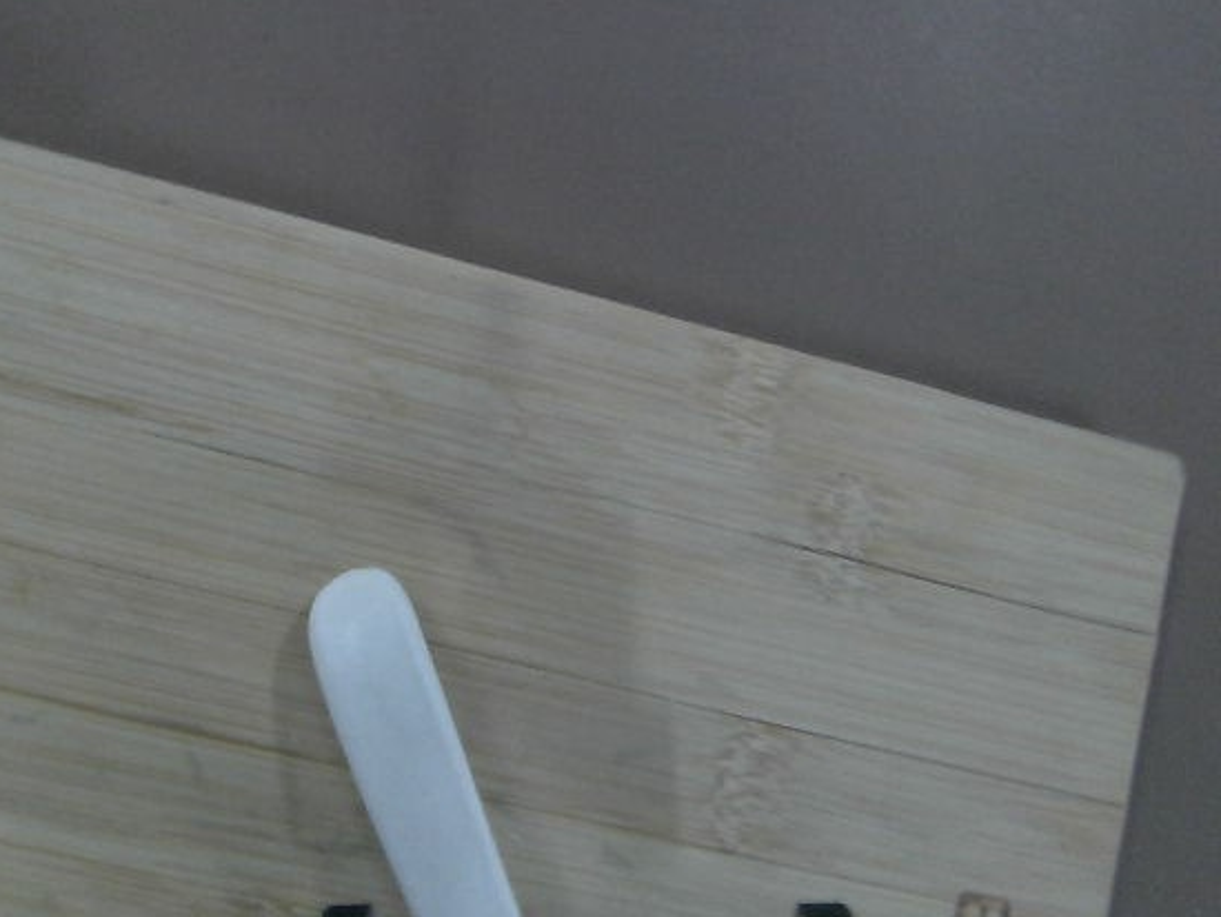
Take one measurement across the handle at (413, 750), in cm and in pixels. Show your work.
Actual size: about 1.7 cm
Endpoints: (353, 772), (456, 735)
Apparent size = sqrt((456 - 353)^2 + (772 - 735)^2) = 109 px
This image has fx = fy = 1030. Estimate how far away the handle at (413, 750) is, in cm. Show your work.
Distance = focal length * actual size / apparent size = 1030 * 1.7 / 109 = 16.1 cm
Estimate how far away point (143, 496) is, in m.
0.17
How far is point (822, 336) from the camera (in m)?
0.20
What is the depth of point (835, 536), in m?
0.18
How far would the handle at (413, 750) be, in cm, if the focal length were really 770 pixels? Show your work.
Distance = focal length * actual size / apparent size = 770 * 1.7 / 109 = 12.0 cm
